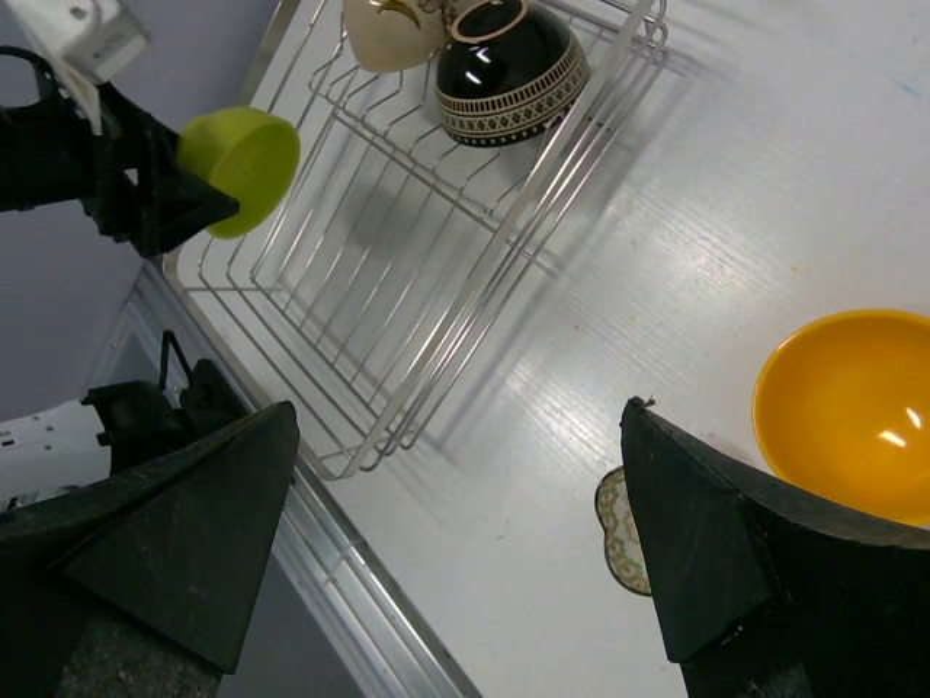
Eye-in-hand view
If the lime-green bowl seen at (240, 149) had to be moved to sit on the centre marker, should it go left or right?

Right

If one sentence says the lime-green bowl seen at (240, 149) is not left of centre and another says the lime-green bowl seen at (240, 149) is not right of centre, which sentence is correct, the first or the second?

The second

